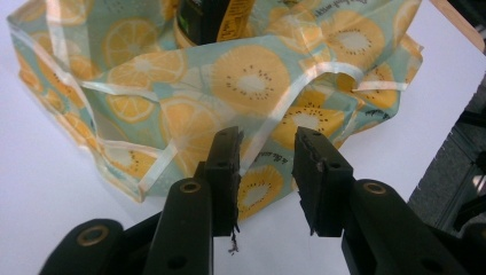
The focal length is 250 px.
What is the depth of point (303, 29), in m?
0.164
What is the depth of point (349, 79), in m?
0.184
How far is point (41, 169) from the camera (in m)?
0.170
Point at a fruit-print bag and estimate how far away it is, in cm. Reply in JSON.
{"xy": [142, 95], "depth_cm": 15.0}
